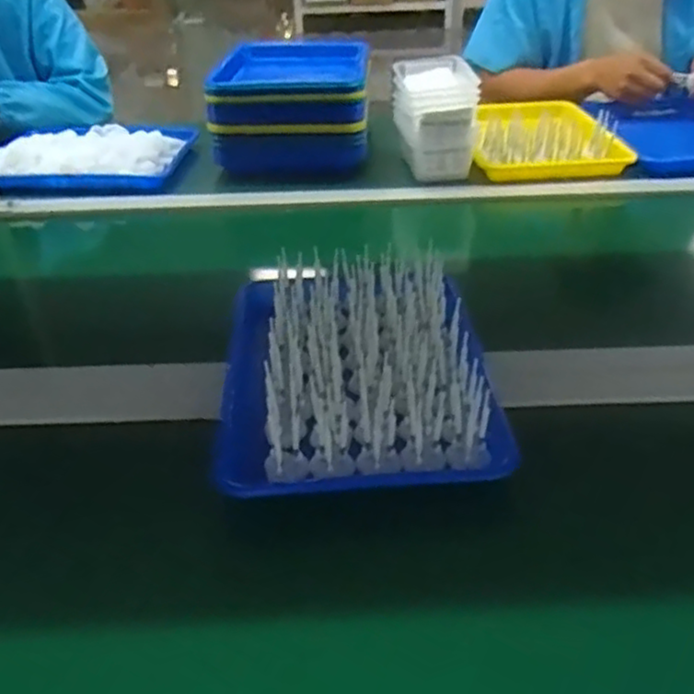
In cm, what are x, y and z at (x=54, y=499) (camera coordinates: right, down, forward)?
(-45.8, 23.9, 109.7)

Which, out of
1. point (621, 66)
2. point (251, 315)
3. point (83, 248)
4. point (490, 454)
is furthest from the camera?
point (83, 248)

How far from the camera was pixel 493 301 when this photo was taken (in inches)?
59.44

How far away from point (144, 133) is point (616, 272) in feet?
3.199

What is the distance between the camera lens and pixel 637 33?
1428mm

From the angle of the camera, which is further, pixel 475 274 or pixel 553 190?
pixel 475 274

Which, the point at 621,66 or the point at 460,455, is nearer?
the point at 460,455

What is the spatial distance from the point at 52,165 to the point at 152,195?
0.626 feet

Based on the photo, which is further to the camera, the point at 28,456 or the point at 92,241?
the point at 92,241

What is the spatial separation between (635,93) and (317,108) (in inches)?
24.40

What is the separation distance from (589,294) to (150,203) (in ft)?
3.064

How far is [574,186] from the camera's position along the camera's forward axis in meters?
1.089

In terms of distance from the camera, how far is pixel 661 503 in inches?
30.19

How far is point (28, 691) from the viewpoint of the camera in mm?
638

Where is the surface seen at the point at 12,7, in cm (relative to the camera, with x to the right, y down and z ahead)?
(-63.9, -64.8, 133.8)

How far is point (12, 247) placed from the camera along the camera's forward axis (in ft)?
4.267

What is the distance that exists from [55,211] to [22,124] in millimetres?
333

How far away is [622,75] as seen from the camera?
1.265 metres

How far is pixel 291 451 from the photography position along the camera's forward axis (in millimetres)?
584

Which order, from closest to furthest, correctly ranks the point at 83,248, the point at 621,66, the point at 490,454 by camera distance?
the point at 490,454
the point at 621,66
the point at 83,248

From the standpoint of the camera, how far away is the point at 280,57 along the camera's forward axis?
1.281 metres

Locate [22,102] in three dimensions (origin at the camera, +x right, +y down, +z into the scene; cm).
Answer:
(-59.9, -45.1, 129.3)

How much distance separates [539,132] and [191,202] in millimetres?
568
